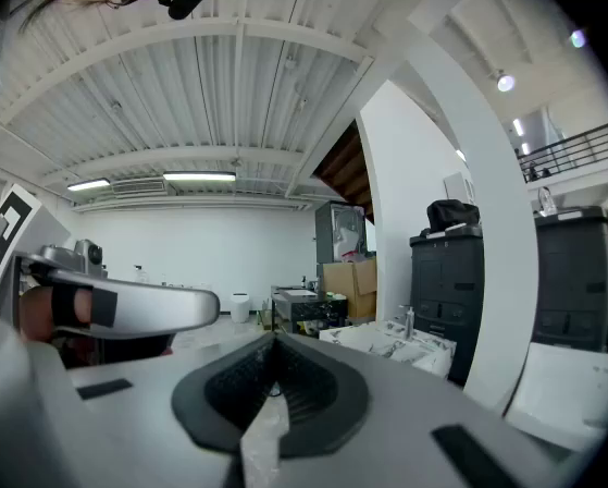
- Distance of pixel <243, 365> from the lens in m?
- Roughly 0.07 m
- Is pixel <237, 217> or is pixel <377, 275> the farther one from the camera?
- Pixel <237, 217>
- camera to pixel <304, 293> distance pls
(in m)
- Roughly 1.64 m
